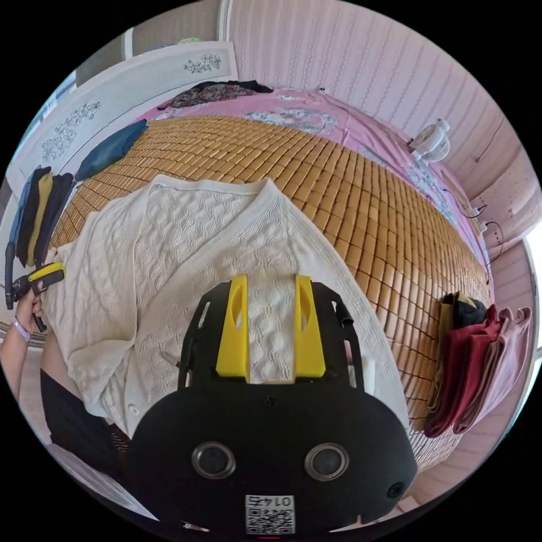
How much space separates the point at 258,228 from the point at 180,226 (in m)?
0.133

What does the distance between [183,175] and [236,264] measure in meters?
0.260

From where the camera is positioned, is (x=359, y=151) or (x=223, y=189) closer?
(x=223, y=189)

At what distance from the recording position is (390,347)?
0.194m

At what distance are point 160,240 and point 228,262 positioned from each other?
0.424 feet

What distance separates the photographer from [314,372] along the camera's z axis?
0.187ft

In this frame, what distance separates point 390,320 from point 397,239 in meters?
0.174

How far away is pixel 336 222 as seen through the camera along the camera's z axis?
0.261m

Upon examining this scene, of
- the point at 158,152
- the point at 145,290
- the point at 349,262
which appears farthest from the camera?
the point at 158,152

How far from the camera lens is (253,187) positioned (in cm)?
27.4

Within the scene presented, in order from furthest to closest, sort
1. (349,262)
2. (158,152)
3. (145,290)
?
(158,152) > (349,262) > (145,290)

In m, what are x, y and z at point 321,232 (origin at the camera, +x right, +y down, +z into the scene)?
(0.081, -0.069, 0.244)

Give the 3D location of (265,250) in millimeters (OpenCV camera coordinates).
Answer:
(-9, -37, 229)

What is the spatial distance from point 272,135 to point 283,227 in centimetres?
36.0

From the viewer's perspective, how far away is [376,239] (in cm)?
26.0

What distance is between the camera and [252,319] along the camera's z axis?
0.195m

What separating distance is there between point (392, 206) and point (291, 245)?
0.973 ft

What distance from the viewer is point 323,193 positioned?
0.930 feet

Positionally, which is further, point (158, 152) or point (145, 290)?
point (158, 152)

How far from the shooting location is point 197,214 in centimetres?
24.6

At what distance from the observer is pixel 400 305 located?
0.219 meters

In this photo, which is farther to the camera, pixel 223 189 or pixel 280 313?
pixel 223 189

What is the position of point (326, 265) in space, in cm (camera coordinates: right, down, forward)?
(8.1, -1.5, 22.5)
